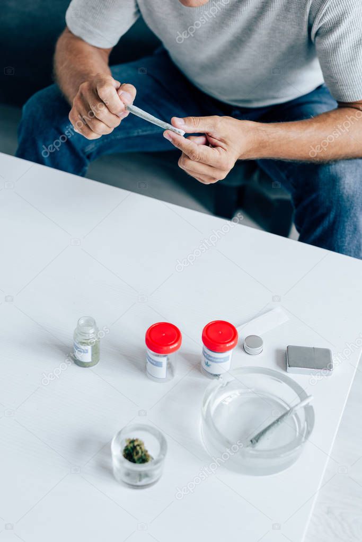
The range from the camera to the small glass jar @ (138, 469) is 1029 mm.
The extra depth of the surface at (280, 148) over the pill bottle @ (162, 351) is 374 mm.
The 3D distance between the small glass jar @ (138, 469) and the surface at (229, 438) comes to 138 mm.
